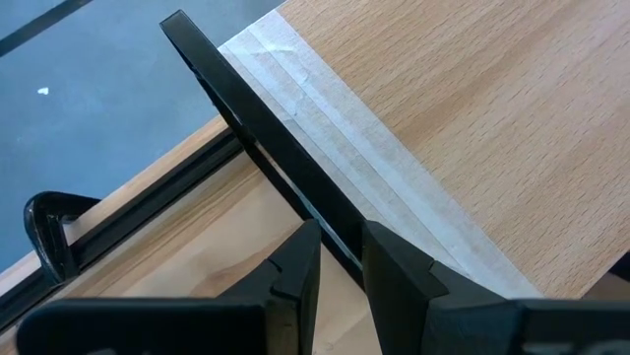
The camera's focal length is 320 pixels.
Prompt: Of the surface at (557, 237) and the surface at (449, 292), which one is farther from the camera?
Response: surface at (557, 237)

Prompt: Which is further off, the surface at (39, 297) or the surface at (517, 23)?
Response: surface at (517, 23)

Prompt: Can you estimate how far the surface at (449, 292) is from the surface at (240, 248) in m?
Response: 0.240

Prompt: Tell me the distance from the viewpoint to the surface at (414, 248). Report lengths in m.
Response: 0.081

Prompt: how far is the surface at (414, 248) from the surface at (121, 227) in real life
Report lengths in m.
Response: 0.257

